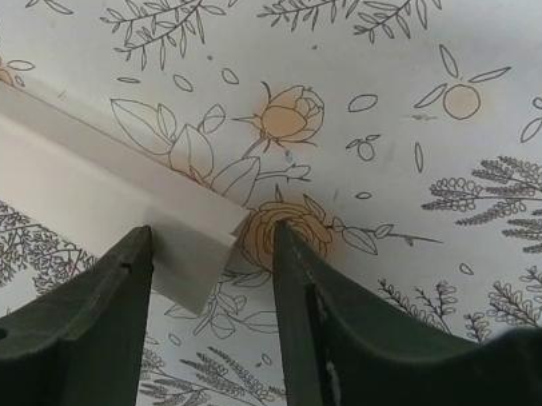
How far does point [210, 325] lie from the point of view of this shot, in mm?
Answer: Approx. 187mm.
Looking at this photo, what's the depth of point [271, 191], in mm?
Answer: Approx. 165mm.
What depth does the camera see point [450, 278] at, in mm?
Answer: Approx. 161mm.
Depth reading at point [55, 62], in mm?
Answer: Approx. 167mm.
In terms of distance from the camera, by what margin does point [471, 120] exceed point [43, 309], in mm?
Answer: Approx. 58mm.
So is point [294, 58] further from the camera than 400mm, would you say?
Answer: No.
